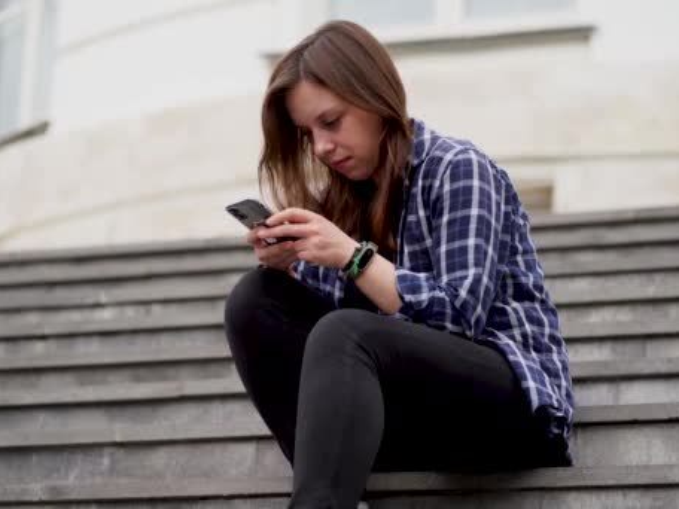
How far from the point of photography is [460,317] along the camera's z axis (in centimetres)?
412

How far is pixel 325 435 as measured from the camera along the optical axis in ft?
12.4

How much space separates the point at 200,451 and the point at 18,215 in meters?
6.38

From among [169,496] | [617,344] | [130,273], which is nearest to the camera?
[169,496]

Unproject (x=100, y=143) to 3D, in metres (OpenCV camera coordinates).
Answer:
(-1.08, -0.50, 10.98)

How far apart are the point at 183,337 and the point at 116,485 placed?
74.0 inches

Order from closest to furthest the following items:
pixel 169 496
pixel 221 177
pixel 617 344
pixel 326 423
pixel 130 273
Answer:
1. pixel 326 423
2. pixel 169 496
3. pixel 617 344
4. pixel 130 273
5. pixel 221 177

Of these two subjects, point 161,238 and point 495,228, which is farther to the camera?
point 161,238

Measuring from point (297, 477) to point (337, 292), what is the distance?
2.51 ft

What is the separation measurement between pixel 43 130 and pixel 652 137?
331 centimetres

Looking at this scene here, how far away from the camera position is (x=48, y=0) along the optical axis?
13382mm

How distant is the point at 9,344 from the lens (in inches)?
265

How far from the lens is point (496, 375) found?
4.08 meters

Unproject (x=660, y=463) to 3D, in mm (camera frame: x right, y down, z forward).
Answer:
(579, 378, 4386)

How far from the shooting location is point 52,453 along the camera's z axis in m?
5.23

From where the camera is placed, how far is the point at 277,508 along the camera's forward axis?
433 centimetres

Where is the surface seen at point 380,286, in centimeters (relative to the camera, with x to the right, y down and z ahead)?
(7, 5, 412)

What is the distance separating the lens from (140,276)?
7.60 m

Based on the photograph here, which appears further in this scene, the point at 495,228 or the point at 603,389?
the point at 603,389

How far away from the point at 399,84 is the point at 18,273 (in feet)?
12.4

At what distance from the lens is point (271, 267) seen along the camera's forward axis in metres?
4.40

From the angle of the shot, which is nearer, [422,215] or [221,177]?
[422,215]

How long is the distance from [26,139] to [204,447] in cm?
677
